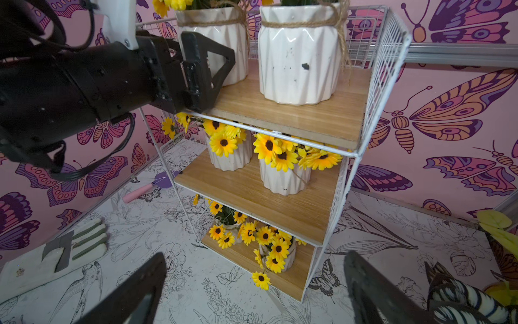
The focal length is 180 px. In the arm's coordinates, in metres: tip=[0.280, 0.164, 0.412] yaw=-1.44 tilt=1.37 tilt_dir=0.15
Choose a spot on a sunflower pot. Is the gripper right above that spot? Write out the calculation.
Sunflower pot: at (299, 53)
Where the gripper would land: below the image
Error right in the image ≈ 0.045 m
Error up in the image ≈ 0.143 m
Image right, in the arm's axes = (cos(yaw), sin(yaw)) = (cos(-1.44), sin(-1.44)) = (0.130, -0.991)
Image up, in the arm's axes = (-sin(yaw), cos(yaw)) = (0.991, 0.130)
Move = error right × image right + error up × image up = 0.045 × (0.130, -0.991) + 0.143 × (0.991, 0.130) = (0.148, -0.026) m
New position = tip + move = (0.280, 0.164) + (0.148, -0.026) = (0.428, 0.138) m
Distance to move = √(0.148² + (-0.026)²) = 0.150 m
Lined up (within 0.02 m)? 0.150 ≥ 0.02, so no
